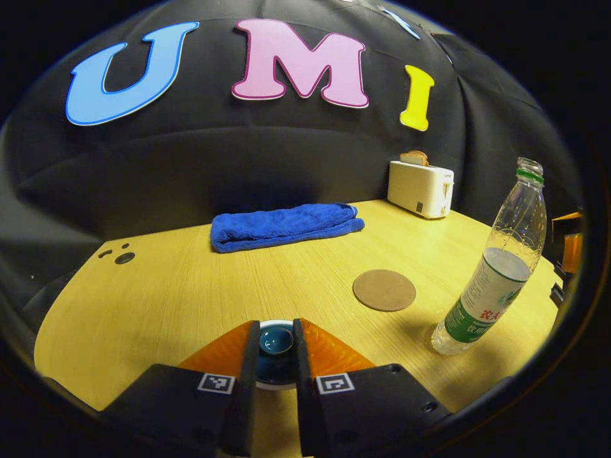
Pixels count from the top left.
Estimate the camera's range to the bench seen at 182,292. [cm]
25.1 cm.
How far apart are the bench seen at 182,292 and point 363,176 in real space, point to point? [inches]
22.4 in.
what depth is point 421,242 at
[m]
0.387 m.
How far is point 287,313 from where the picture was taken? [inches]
9.0 in.
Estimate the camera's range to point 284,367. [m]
0.090 m.
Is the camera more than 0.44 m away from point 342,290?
No.
